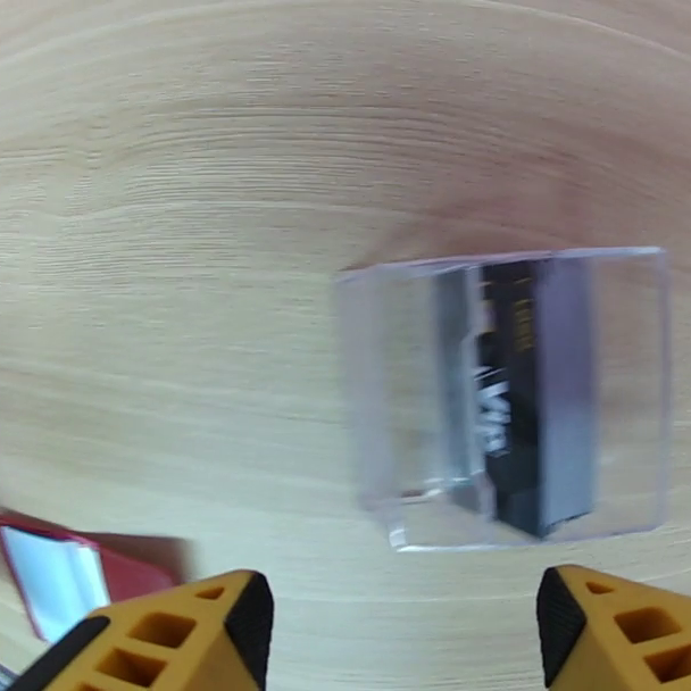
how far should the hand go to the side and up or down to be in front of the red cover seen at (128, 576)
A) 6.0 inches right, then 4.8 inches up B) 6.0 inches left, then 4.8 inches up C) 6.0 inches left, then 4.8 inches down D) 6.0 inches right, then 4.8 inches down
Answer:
C)
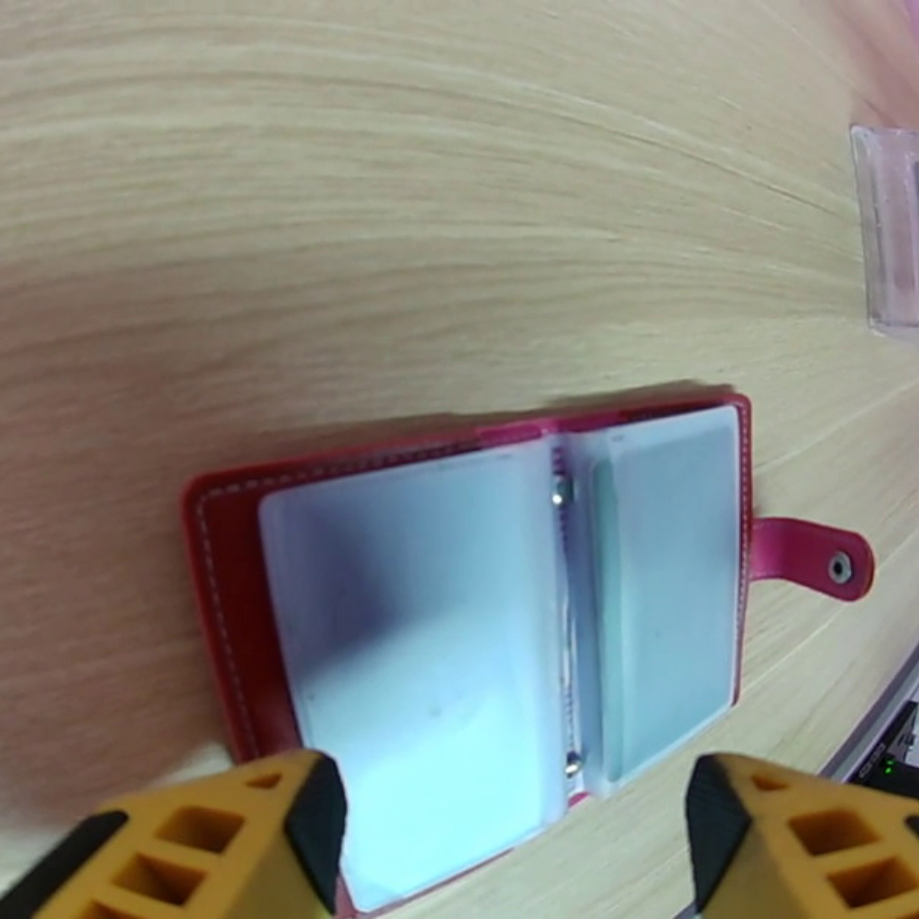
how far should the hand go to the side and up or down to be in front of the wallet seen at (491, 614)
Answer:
0.2 inches left, then 0.2 inches up
